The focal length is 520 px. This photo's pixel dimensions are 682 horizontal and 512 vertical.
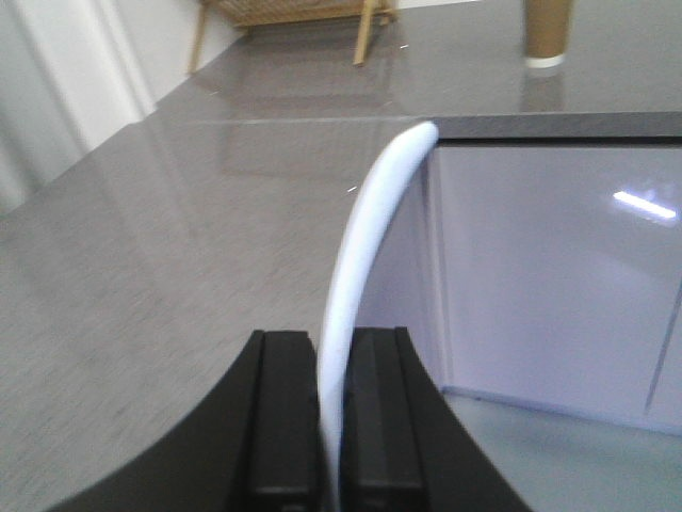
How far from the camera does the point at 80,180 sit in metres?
0.93

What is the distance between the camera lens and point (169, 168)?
901mm

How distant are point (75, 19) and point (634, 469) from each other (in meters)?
1.40

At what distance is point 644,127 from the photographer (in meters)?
0.75

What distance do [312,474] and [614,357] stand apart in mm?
1098

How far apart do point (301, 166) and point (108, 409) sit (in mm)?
443

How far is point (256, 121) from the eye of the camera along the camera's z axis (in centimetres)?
98.7

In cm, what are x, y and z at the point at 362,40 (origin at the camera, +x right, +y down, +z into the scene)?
(6.5, -40.2, 109.3)

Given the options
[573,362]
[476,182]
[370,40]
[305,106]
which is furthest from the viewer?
[370,40]

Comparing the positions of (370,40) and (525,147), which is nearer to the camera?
(525,147)

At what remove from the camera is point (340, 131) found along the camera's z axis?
879 mm

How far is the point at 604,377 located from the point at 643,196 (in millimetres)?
397

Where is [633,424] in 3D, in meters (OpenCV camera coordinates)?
(0.631, 0.400, 1.103)

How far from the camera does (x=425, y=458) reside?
0.08 m

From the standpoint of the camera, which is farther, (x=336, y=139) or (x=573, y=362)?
(x=573, y=362)

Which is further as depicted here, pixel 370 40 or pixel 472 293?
pixel 370 40

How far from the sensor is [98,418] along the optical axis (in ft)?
1.63

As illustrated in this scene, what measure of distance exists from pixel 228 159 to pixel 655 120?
64.4 centimetres

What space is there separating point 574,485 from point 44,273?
105.5 cm

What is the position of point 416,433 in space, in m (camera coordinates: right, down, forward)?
(0.014, 0.032, 0.085)

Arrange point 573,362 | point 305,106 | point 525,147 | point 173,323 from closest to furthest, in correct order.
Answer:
point 173,323 → point 525,147 → point 305,106 → point 573,362

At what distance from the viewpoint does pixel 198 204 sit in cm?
78.3

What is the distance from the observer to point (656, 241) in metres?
0.85
